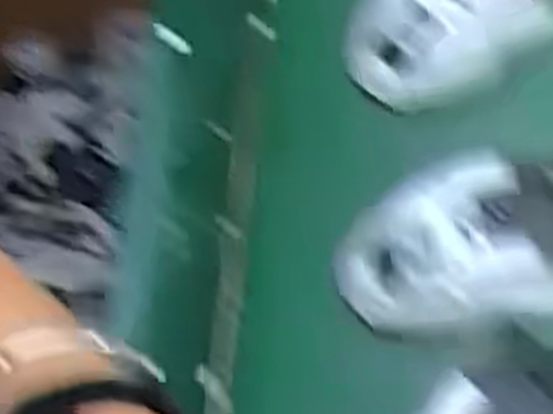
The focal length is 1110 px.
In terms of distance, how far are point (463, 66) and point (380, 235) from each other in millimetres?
103

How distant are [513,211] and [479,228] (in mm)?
15

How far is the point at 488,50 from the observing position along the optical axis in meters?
0.507

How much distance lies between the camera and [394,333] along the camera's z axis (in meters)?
0.456

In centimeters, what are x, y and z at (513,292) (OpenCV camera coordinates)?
(9.3, 3.4, 43.4)

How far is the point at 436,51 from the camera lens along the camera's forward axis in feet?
1.691

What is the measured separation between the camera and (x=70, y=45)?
1115 millimetres

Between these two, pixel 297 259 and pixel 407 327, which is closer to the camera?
pixel 407 327

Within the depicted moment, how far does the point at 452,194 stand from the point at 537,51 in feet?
0.335

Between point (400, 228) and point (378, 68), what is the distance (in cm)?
8.5

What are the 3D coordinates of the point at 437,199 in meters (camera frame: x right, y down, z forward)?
(0.066, -0.003, 0.458)

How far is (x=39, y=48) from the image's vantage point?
1.107 m

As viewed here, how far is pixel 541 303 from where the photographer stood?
0.439m

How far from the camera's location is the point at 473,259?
0.434 meters

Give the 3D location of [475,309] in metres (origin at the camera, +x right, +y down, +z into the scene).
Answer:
(0.079, 0.041, 0.438)

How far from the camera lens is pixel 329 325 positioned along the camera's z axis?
0.808m

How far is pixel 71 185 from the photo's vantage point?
0.965m

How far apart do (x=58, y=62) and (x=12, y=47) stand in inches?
1.60

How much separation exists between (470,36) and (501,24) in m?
0.015
